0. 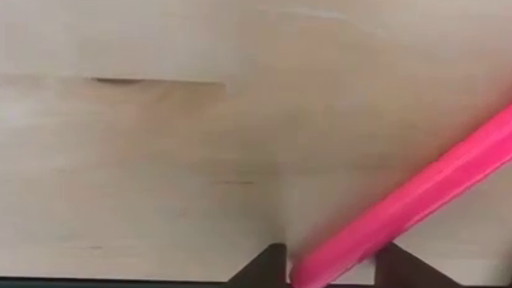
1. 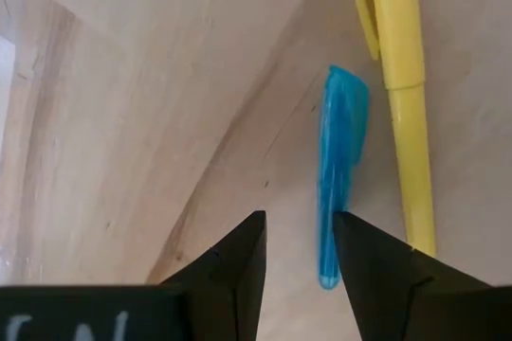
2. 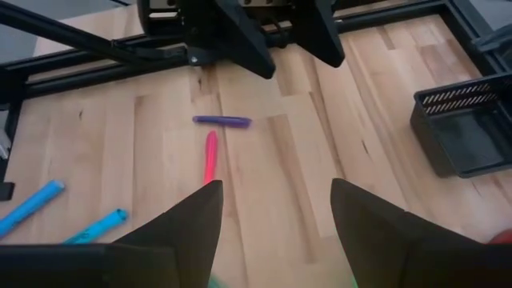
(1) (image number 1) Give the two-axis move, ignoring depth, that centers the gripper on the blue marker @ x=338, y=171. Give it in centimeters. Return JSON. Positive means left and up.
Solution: {"left_cm": -1.3, "up_cm": 1.7}
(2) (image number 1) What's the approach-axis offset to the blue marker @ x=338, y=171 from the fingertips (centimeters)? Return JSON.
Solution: {"estimate_cm": 1.1}
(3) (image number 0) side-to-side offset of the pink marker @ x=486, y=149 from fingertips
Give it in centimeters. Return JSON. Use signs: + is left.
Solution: {"left_cm": -3.0}
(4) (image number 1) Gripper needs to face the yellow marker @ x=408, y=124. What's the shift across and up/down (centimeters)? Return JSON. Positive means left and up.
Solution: {"left_cm": -3.3, "up_cm": 3.6}
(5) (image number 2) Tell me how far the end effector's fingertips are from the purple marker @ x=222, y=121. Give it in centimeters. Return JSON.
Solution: {"estimate_cm": 28.4}
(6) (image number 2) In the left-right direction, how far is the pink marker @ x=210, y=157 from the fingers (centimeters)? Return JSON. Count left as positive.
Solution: {"left_cm": 7.2}
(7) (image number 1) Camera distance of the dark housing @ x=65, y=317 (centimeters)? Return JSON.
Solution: {"estimate_cm": 3.6}
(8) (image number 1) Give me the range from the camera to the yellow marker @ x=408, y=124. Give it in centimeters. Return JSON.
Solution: {"estimate_cm": 9.9}
